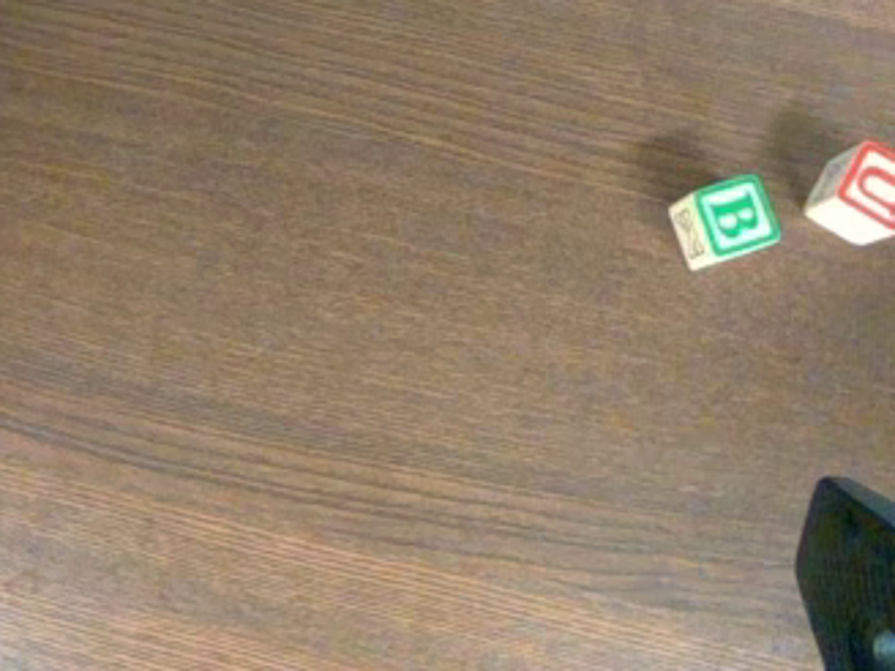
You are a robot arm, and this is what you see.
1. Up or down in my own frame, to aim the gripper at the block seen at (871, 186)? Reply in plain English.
In the gripper's frame, the vertical direction toward the block seen at (871, 186) is down.
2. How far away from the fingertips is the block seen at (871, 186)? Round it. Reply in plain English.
Straight-line range from the fingertips to the block seen at (871, 186): 35 cm.
